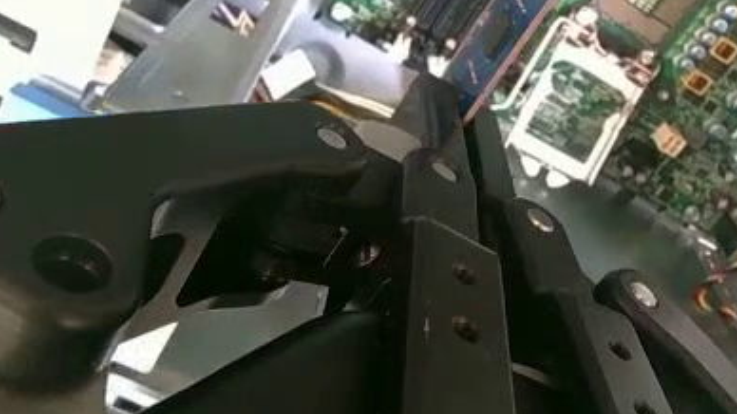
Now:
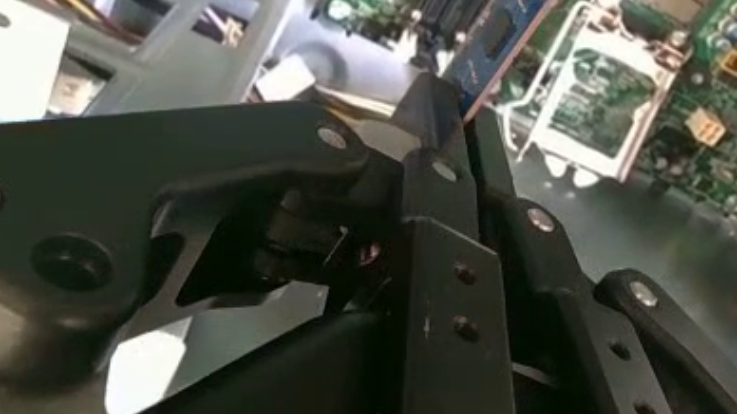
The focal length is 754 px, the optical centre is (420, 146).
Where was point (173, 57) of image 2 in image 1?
[192, 43]
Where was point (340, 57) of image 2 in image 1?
[339, 57]
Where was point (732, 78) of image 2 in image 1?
[694, 96]
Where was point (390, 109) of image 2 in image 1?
[387, 109]
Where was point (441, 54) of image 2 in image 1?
[432, 58]
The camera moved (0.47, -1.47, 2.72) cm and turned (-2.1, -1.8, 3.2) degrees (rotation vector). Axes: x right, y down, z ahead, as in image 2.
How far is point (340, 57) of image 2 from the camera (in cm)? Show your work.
In image 1: (339, 57)
Lens distortion: small
With the camera's turn undone = (339, 57) rotated by (2.1, 1.8, -3.2) degrees = (357, 33)
Shift in y = 33 - 57 = -24 px
Pixels from centre = 33 - 146 = -113 px
Depth = (focal length * move down - pixels from centre * move ahead) / shift = (754 * (-1.47) - (-113) * 2.72) / (-24) = (-1108.38 - (-307.36)) / (-24) = -801.02 / (-24) = 33.4 cm
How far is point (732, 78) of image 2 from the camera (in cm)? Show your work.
In image 1: (694, 96)
Lens distortion: small
With the camera's turn undone = (694, 96) rotated by (2.1, 1.8, -3.2) degrees = (718, 51)
Shift in y = 51 - 78 = -27 px
Pixels from centre = 51 - 146 = -95 px
Depth = (focal length * move down - pixels from centre * move ahead) / shift = (754 * (-1.47) - (-95) * 2.72) / (-27) = (-1108.38 - (-258.4)) / (-27) = -849.98 / (-27) = 31.5 cm
